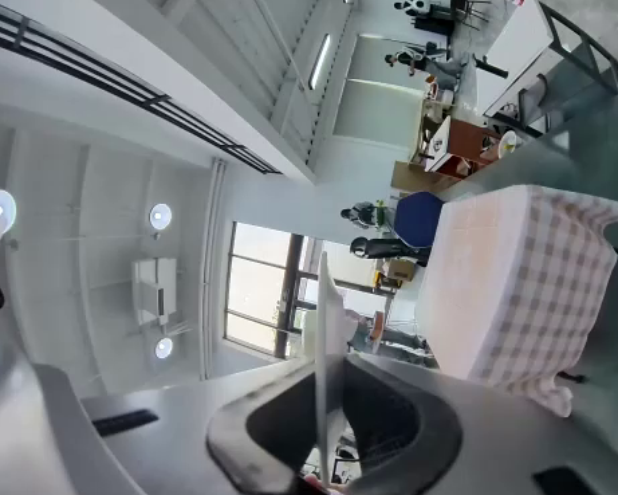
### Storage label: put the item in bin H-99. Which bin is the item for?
Bin H-99

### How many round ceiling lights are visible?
Three round lights

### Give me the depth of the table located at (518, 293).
1 ft

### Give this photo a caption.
A gripper's sideways view of a busy, high-ceilinged workspace.

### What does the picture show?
A sideways view from a gripper holding a thin white object in a large white room, with a checkered-cloth table, other furniture and people in the background.

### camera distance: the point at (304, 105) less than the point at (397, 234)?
no

